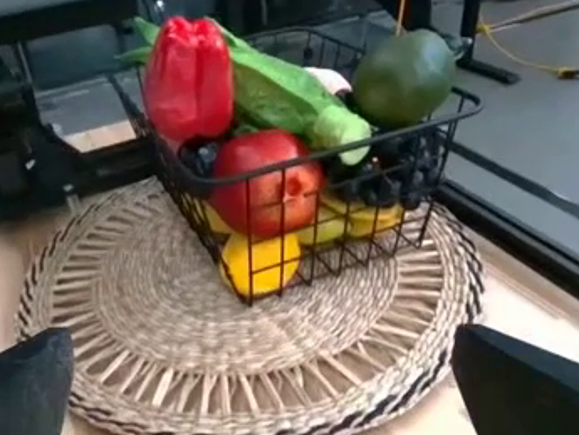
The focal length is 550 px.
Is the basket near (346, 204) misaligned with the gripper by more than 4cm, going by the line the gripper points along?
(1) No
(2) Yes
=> (2) Yes
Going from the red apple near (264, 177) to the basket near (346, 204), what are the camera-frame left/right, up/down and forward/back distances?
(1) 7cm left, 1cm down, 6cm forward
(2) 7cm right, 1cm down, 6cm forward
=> (2) 7cm right, 1cm down, 6cm forward
